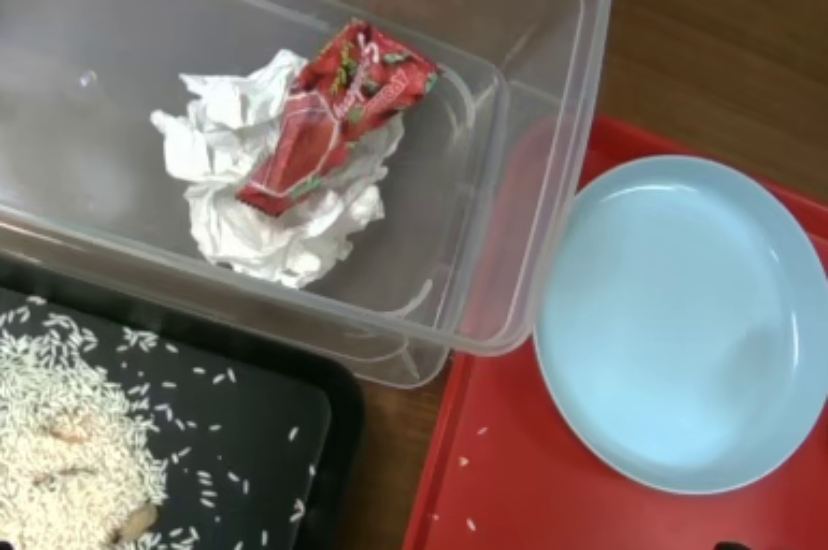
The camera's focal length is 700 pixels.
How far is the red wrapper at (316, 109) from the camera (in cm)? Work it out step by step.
Actual size ≈ 4.1 cm
Edges: (293, 84), (351, 147)
Size in the image = √((351 - 293)² + (147 - 84)²) = 86 px
Depth = focal length × actual size / size in the image = 700 × 4.1 / 86 = 33.4 cm
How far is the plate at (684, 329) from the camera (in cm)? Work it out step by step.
Actual size ≈ 18.6 cm
Edges: (643, 484), (739, 172)
Size in the image = √((739 - 643)² + (484 - 172)²) = 326 px
Depth = focal length × actual size / size in the image = 700 × 18.6 / 326 = 39.9 cm
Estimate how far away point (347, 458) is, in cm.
33.9
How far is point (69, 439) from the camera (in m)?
0.33
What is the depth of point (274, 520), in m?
0.34
